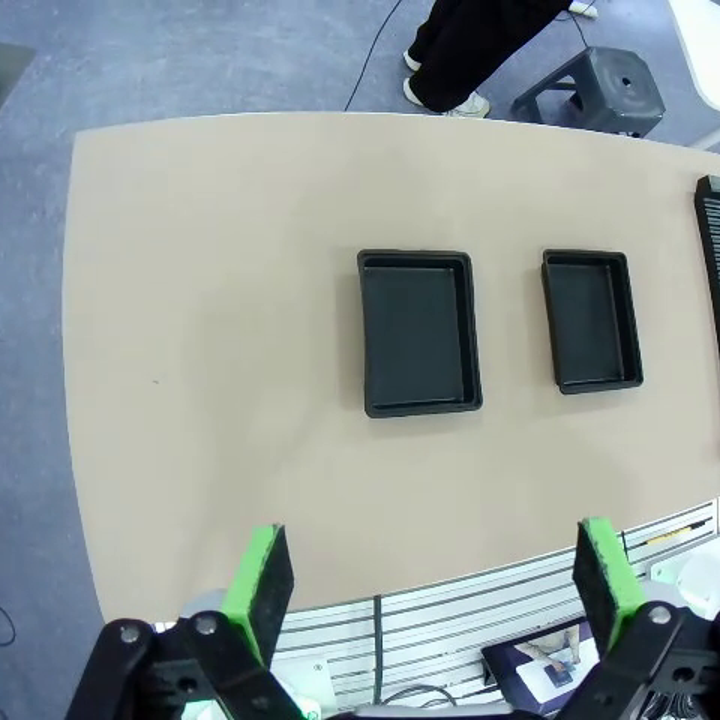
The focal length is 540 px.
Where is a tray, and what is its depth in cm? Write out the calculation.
Pixel: (417, 293)
Opposite edges: (364, 334), (474, 330)
Size in the image = sqrt((474 - 364)^2 + (334 - 330)^2) = 110 px
True size: about 13.0 cm
Depth = focal length * true size / size in the image = 540 * 13.0 / 110 = 63.8 cm
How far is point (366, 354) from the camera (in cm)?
59.7
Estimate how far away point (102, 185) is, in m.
0.534
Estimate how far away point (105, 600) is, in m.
0.499
